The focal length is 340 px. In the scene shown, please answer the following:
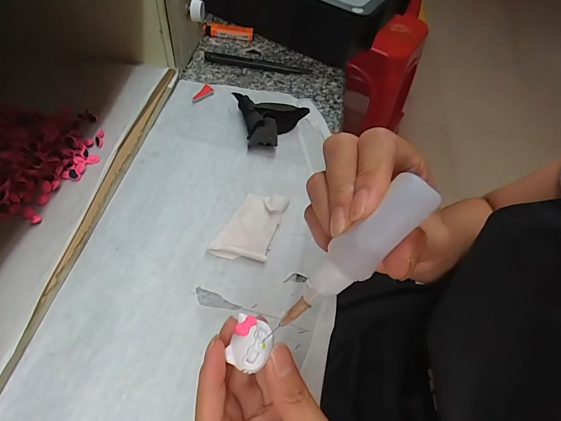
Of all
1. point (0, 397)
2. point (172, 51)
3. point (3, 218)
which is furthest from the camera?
point (172, 51)

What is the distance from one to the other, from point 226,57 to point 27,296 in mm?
401

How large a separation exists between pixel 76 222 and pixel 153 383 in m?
0.157

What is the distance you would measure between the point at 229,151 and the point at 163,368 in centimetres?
23.6

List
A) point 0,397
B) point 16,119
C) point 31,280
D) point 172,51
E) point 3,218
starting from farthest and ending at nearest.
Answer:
1. point 172,51
2. point 16,119
3. point 3,218
4. point 31,280
5. point 0,397

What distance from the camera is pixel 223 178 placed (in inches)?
14.51

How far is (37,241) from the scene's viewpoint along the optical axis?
0.286 metres

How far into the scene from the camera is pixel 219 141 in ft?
1.328

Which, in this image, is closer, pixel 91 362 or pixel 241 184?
pixel 91 362

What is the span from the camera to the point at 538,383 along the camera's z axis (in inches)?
7.61

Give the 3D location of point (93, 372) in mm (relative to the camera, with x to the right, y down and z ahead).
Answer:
(-137, 119, 245)

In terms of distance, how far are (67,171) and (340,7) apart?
39.1cm

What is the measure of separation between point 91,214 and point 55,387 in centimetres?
14.2

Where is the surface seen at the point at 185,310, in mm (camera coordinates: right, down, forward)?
(-78, 82, 279)

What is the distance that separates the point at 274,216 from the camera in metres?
0.337

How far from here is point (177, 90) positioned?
1.484ft

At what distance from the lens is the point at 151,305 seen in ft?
0.916

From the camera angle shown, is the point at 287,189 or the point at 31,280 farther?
the point at 287,189

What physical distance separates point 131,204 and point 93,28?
25.6 centimetres

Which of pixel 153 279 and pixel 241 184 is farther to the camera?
pixel 241 184

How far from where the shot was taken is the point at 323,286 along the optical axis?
155mm

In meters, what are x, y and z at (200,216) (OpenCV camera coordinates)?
(-0.080, 0.006, 0.336)

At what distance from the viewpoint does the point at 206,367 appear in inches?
6.26
